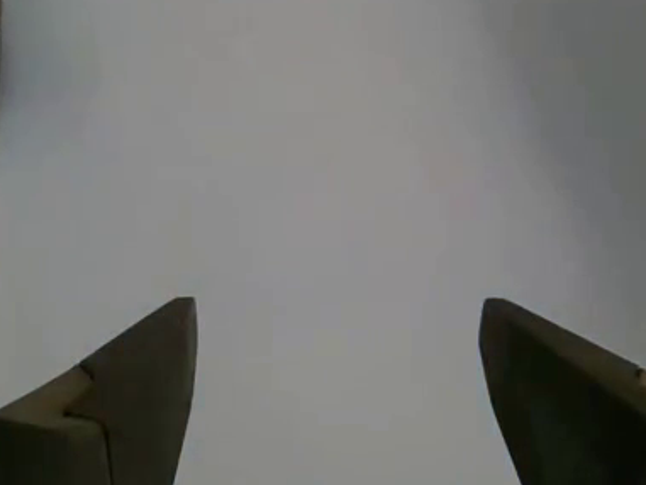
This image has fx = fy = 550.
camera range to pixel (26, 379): 267 mm
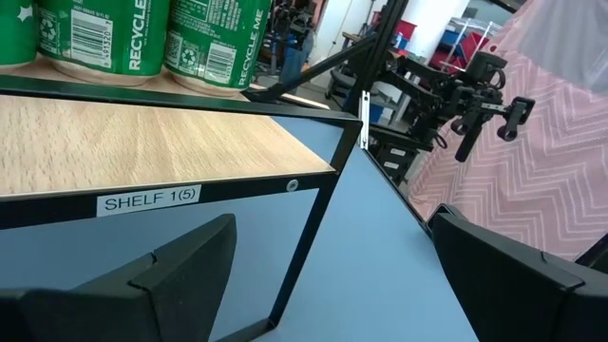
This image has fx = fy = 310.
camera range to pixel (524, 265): 67 mm
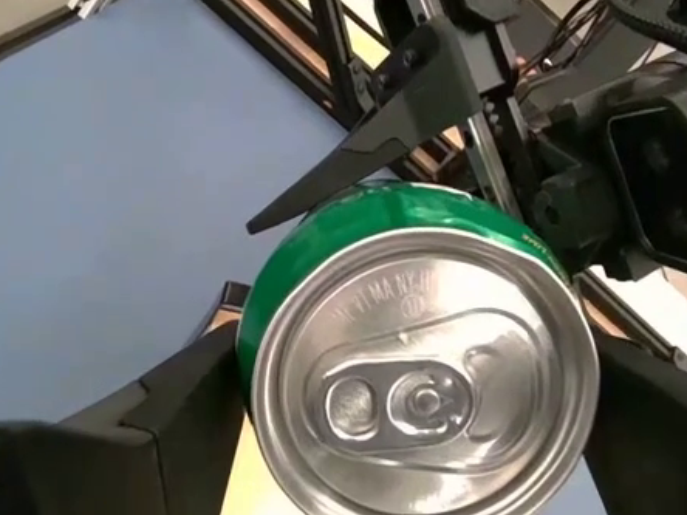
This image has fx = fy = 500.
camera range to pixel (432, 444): 87 mm
